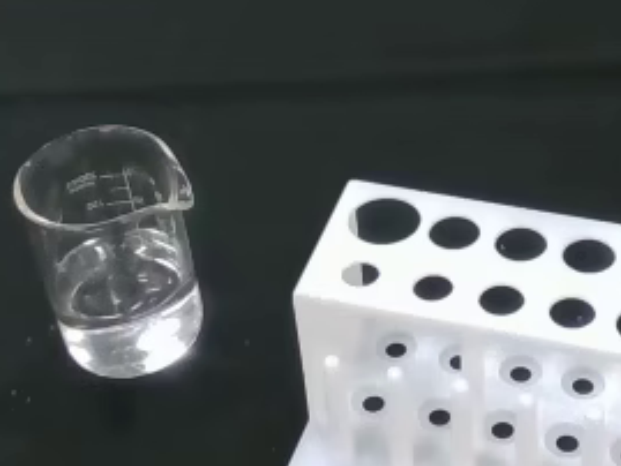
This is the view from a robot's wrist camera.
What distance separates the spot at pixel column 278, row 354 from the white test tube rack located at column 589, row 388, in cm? Best guess: 16.5 cm.
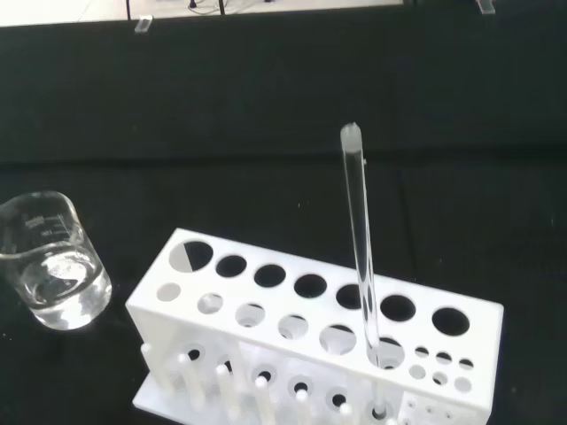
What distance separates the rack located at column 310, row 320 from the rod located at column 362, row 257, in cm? Best guess: 9.3 cm.
